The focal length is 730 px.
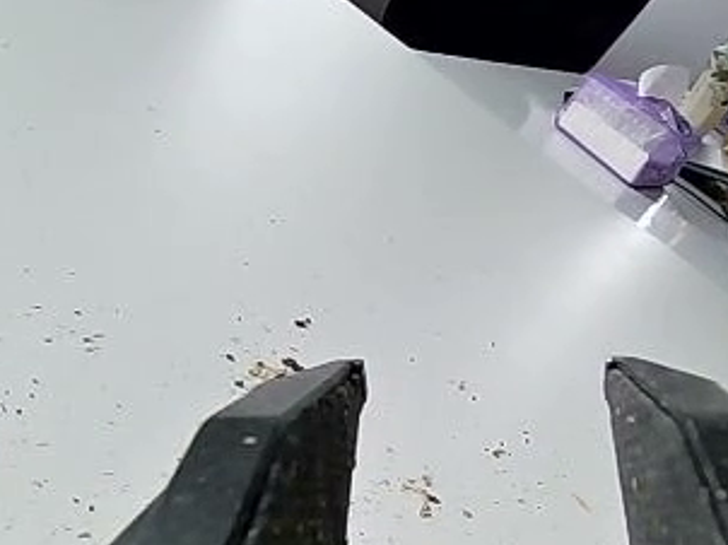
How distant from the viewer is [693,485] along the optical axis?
0.062 m

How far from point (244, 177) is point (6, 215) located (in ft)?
0.314

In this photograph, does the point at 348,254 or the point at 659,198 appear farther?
the point at 659,198

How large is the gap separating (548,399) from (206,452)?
20.8cm

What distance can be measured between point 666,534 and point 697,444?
11 mm

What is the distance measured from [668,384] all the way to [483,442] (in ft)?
0.487

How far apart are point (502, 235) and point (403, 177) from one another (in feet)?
0.191

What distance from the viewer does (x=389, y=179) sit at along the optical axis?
35.4 cm

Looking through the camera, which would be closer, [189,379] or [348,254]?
[189,379]

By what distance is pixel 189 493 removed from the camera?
0.067 metres

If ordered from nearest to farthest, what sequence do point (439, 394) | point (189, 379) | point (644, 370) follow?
point (644, 370) < point (189, 379) < point (439, 394)

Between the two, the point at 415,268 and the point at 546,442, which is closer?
the point at 546,442

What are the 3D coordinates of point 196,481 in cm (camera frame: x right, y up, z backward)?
(-1.5, -1.9, -6.9)

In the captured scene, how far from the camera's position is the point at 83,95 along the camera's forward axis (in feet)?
0.912

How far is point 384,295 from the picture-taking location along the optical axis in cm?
26.5

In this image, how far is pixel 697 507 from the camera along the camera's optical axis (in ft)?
0.200

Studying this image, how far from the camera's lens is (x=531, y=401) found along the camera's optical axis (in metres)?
0.253

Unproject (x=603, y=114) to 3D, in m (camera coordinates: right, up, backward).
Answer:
(0.214, 0.141, -0.643)

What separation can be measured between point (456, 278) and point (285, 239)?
8.0 cm

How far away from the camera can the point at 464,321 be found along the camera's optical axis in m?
0.277

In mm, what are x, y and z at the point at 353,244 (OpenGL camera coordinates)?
(-3, 10, -284)

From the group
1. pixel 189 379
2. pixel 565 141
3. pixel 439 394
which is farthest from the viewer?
pixel 565 141

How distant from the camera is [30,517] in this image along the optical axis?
14.0 centimetres
